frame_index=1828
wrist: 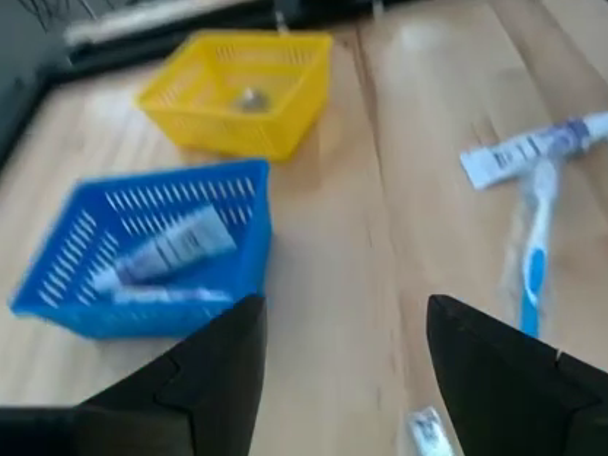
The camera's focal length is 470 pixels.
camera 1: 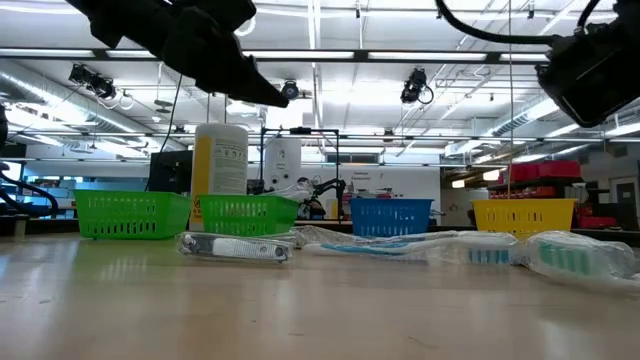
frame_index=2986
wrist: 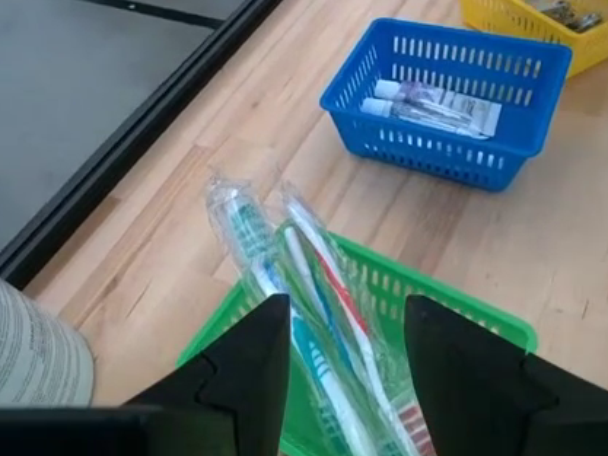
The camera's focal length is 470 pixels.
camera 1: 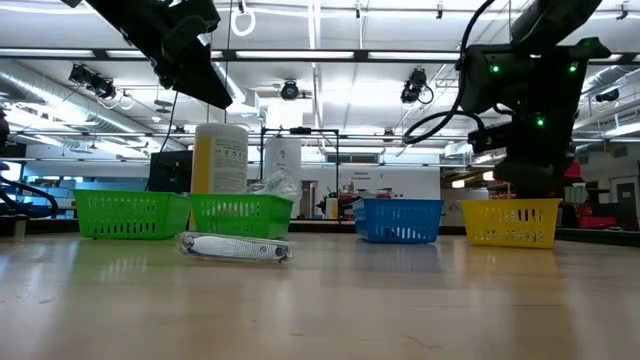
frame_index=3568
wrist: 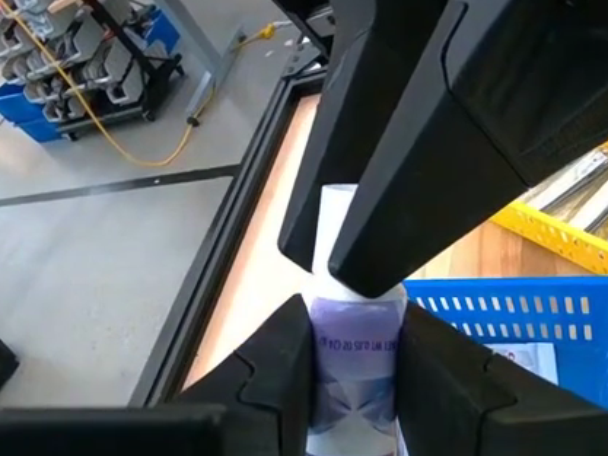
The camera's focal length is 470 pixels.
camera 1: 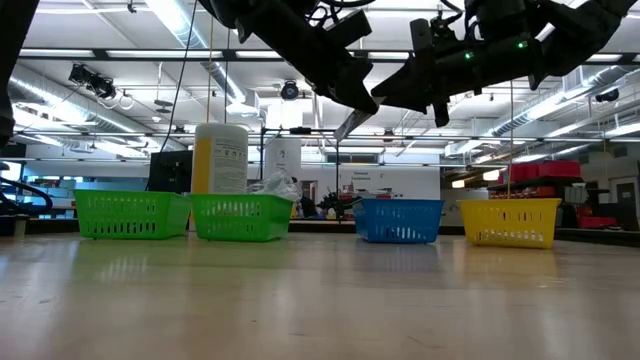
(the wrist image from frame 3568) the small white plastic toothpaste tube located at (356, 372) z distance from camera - 3in.
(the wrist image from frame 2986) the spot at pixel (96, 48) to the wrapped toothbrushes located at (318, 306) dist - 88in.
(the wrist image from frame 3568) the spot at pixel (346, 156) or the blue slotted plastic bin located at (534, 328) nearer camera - The spot at pixel (346, 156).
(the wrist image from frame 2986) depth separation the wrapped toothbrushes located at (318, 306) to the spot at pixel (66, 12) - 82in.
